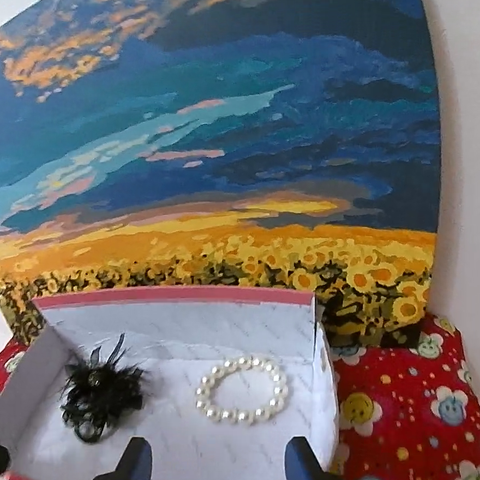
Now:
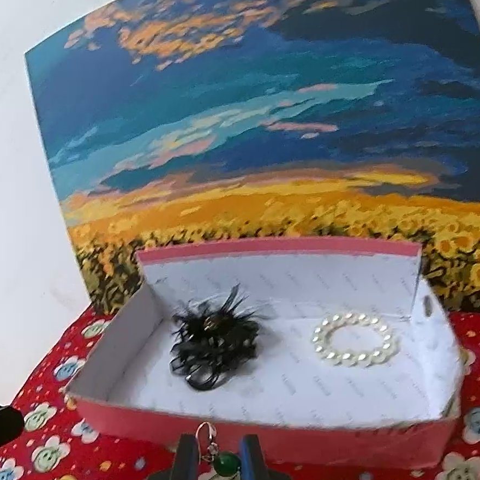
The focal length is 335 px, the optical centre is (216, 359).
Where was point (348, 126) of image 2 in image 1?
[238, 148]
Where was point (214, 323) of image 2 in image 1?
[96, 379]
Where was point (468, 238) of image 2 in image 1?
[389, 270]
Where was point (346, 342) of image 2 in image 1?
[233, 393]
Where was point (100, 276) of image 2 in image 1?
[15, 311]
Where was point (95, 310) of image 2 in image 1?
[17, 341]
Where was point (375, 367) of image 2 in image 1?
[258, 426]
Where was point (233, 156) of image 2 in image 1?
[115, 193]
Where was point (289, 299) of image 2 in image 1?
[182, 341]
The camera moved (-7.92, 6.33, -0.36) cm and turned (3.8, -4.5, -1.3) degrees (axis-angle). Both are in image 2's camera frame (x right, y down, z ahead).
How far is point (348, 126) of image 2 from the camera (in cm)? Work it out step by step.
Match in image 1: (238, 148)
Lens distortion: too large to triangulate
Depth ≈ 22.3 cm
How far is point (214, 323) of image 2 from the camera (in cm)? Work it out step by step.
Match in image 1: (96, 379)
Lens distortion: too large to triangulate
Depth ≈ 28.1 cm
